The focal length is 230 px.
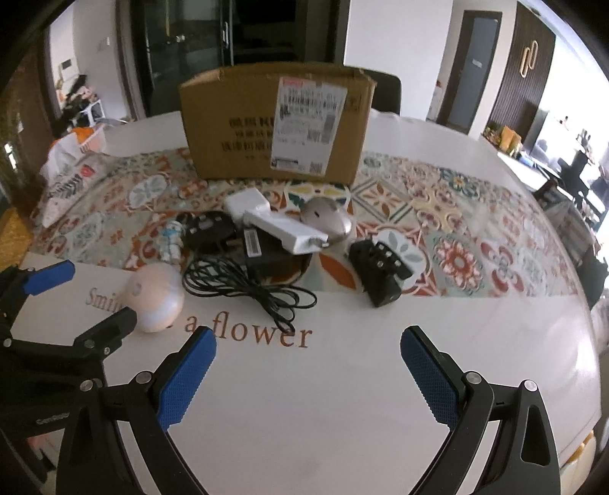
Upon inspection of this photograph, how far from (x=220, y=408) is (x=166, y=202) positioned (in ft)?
0.911

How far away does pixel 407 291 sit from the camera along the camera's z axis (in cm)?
22.4

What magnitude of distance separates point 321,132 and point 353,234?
0.422ft

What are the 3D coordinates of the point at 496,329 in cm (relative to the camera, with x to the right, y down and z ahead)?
(21.9, 7.7, 19.9)

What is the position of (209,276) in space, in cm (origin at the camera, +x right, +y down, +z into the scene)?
(-8.4, 1.2, 18.9)

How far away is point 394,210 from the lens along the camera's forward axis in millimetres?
295

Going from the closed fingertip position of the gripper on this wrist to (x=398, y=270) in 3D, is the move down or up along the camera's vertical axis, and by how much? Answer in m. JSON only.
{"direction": "up", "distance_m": 0.030}

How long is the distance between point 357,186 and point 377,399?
0.886 feet

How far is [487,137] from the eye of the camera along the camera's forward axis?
1.658 m

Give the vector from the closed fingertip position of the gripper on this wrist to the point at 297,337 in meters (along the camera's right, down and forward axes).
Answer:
(-0.010, 0.027, 0.065)

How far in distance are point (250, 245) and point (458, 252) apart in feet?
0.827

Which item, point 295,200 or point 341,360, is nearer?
point 341,360

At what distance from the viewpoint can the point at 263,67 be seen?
27.9 centimetres

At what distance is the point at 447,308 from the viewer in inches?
8.45

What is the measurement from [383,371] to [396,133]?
0.510 metres

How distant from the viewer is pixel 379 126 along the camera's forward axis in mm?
481

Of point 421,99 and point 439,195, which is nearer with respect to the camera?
point 439,195

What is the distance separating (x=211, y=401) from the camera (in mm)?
156

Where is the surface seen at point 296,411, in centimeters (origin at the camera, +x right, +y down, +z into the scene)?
(-0.9, 11.7, 15.8)

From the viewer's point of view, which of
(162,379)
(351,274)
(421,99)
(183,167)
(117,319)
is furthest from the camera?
(421,99)

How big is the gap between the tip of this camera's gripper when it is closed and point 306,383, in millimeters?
75

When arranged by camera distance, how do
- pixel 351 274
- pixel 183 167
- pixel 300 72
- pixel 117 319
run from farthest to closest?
1. pixel 183 167
2. pixel 300 72
3. pixel 351 274
4. pixel 117 319

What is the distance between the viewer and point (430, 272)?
239 mm

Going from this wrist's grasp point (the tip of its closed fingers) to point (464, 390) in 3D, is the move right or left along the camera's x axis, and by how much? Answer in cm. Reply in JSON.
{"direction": "right", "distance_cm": 5.3}

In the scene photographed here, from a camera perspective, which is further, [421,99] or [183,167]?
[421,99]

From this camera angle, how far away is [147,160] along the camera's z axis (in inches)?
14.33

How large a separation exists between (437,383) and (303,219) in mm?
203
